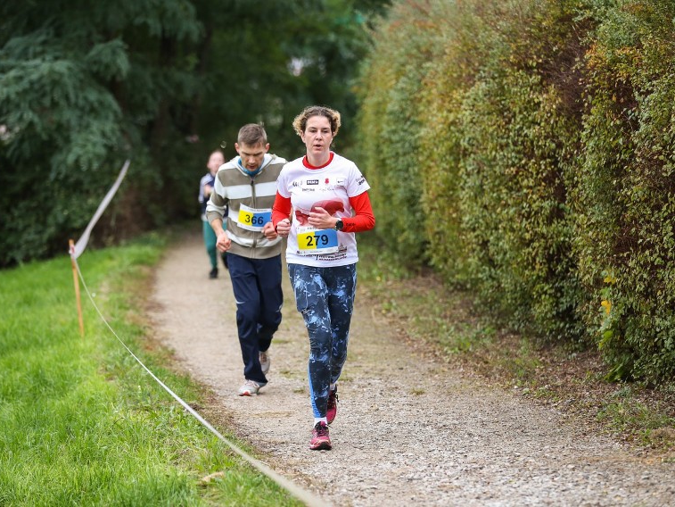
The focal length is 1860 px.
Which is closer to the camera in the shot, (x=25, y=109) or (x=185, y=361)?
(x=185, y=361)

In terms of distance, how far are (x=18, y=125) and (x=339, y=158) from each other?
72.6ft

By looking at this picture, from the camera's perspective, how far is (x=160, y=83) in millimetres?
40105

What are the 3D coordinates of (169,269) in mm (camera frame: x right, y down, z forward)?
(-2810, 262, 31235)

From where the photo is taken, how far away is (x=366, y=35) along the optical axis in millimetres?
40535

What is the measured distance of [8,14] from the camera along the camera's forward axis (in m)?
36.7

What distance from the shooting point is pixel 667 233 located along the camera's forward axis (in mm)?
11402

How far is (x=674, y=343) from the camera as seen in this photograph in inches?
481

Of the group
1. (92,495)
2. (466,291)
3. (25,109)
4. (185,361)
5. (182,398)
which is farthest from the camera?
(25,109)

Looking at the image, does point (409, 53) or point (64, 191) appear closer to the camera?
point (409, 53)

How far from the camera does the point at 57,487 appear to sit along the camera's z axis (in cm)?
1057

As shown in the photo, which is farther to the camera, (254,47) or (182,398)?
(254,47)

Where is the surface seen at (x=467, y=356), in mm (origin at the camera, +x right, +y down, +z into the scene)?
(1182, 935, 16929)

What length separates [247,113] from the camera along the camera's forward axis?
49425 mm

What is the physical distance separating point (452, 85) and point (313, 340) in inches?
324

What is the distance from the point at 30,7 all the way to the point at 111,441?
25720mm

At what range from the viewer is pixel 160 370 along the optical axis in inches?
625

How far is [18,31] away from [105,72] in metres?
2.26

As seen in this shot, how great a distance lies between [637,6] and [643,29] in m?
0.36

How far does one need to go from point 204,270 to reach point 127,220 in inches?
349

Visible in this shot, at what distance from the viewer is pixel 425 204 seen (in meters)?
21.8

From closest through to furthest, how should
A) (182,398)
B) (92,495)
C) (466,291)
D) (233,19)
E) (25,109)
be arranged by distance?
1. (92,495)
2. (182,398)
3. (466,291)
4. (25,109)
5. (233,19)

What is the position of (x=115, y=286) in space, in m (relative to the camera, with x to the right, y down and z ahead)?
(-3.07, 0.45, 25.75)
